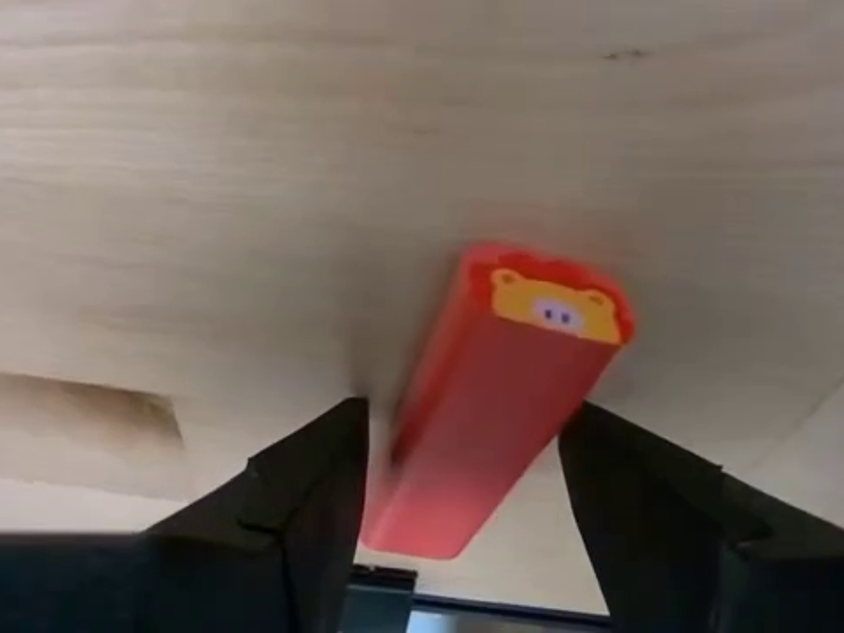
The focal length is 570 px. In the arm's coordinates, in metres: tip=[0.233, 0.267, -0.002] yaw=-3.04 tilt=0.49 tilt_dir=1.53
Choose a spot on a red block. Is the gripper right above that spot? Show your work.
Red block: at (531, 331)
Where the gripper would land: (472, 415)
Error right in the image ≈ 0.007 m
Error up in the image ≈ 0.035 m
Image right, in the arm's axes = (cos(yaw), sin(yaw)) = (cos(-3.04), sin(-3.04)) = (-0.995, -0.101)
Image up, in the arm's axes = (-sin(yaw), cos(yaw)) = (0.101, -0.995)
Move = error right * image right + error up * image up = 0.007 * (-0.995, -0.101) + 0.035 * (0.101, -0.995) = (-0.003, -0.036) m
Target = tip + move = (0.233, 0.267) + (-0.003, -0.036) = (0.230, 0.231) m
Distance to move = sqrt((-0.003)^2 + (-0.036)^2) = 0.036 m
Lined up (within 0.02 m)? 0.036 >= 0.02, so no
